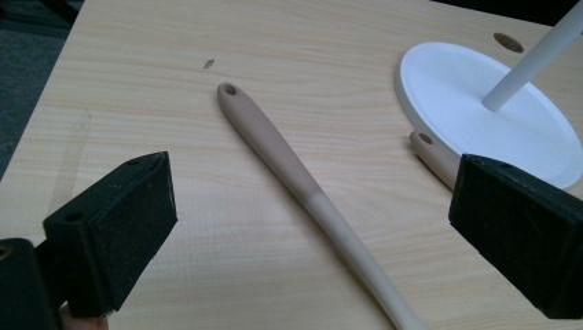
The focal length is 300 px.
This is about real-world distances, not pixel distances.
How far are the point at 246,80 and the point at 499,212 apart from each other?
225mm

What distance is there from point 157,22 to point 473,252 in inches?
13.10

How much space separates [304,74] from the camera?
0.287 m

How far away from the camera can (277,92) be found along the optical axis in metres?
0.264

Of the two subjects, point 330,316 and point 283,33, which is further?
point 283,33

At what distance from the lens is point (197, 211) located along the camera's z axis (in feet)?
0.613

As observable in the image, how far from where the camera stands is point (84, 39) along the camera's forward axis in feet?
0.797

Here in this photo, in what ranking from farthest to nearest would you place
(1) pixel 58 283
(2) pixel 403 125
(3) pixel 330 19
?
(3) pixel 330 19
(2) pixel 403 125
(1) pixel 58 283

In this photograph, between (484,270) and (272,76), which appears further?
(272,76)

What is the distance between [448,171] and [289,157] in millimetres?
136

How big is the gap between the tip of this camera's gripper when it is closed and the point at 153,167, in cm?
5.6

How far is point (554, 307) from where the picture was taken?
0.218ft

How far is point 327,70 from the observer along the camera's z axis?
0.300 metres

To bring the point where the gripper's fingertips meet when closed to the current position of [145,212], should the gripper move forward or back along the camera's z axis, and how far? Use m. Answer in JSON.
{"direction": "back", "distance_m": 0.033}

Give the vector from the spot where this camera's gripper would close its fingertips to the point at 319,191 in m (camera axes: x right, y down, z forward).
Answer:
(0.009, 0.015, 0.083)

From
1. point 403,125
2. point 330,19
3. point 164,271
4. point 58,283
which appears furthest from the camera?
point 330,19

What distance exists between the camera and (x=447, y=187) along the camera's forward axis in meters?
0.251

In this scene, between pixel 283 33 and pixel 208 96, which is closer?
pixel 208 96

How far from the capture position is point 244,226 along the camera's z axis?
189 millimetres

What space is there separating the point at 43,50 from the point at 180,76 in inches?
50.13

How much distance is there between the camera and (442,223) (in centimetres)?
22.9

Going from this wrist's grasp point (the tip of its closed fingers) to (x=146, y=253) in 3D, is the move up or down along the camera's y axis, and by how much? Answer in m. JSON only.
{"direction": "down", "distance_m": 0.022}

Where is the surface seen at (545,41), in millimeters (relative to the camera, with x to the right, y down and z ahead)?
(224, -109, 262)

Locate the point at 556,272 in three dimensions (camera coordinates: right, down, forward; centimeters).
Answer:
(5.8, 2.4, 6.5)

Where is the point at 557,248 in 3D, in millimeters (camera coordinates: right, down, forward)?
(58, 18, 65)

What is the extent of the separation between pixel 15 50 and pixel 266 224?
4.639 ft

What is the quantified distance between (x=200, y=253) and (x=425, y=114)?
23.3 cm
